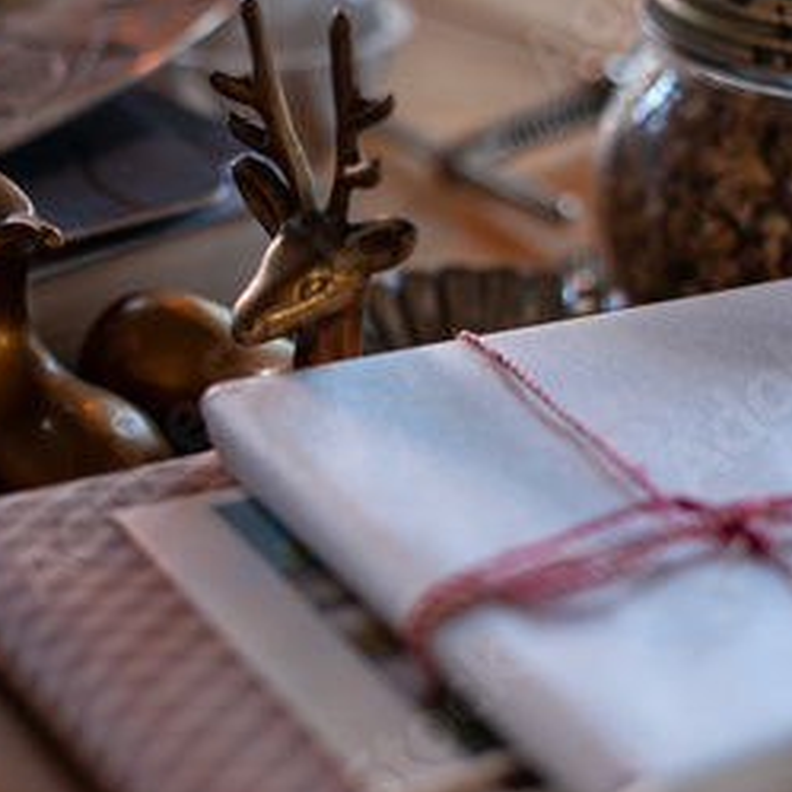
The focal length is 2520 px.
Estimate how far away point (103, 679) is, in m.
0.495
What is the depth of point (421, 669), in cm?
49.3
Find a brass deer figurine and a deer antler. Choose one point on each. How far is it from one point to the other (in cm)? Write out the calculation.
Brass deer figurine: at (1, 345), depth ≈ 59.0 cm
Deer antler: at (265, 135), depth ≈ 58.4 cm
Gap across the image ≈ 7.8 cm
Depth gap = 59.0 − 58.4 = 0.6 cm
Distance = √(gap across the image² + depth gap²) = √(7.8² + 0.6²) = 7.8 cm
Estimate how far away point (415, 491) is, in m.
0.515
